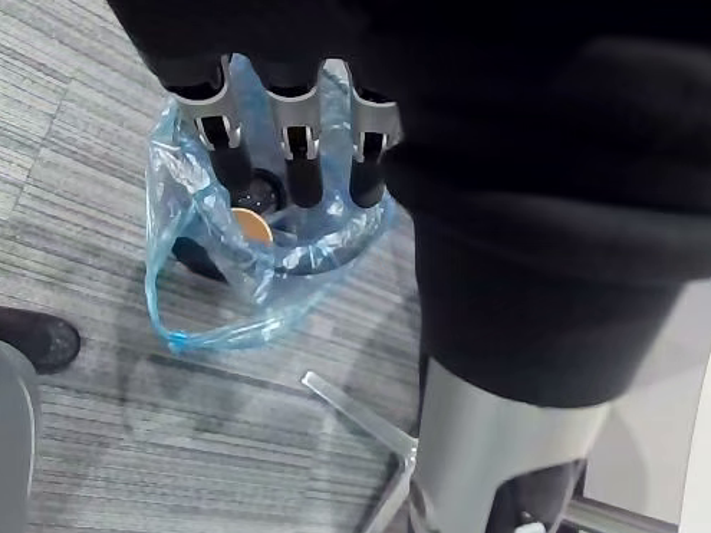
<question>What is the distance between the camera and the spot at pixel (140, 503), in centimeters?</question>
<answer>55.1</answer>
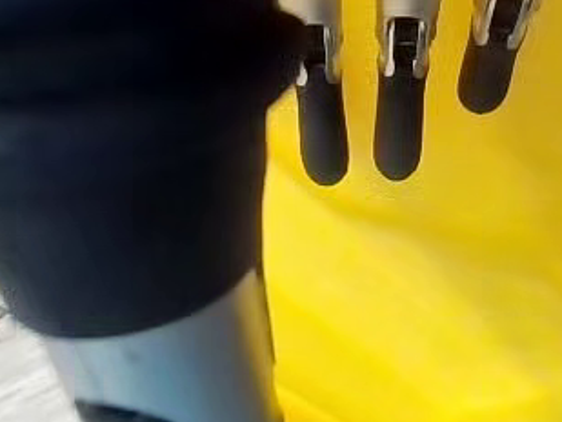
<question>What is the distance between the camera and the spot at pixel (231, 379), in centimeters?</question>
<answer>6.7</answer>
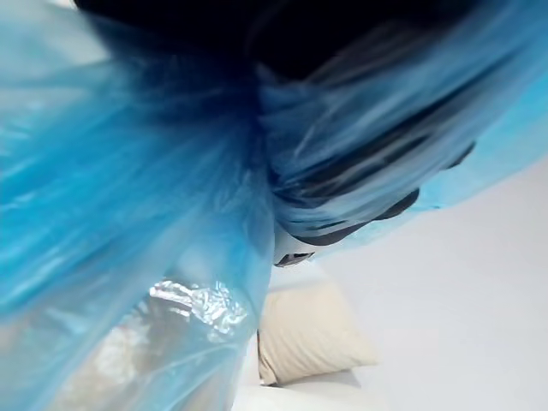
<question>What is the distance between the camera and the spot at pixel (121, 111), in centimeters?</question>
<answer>12.2</answer>
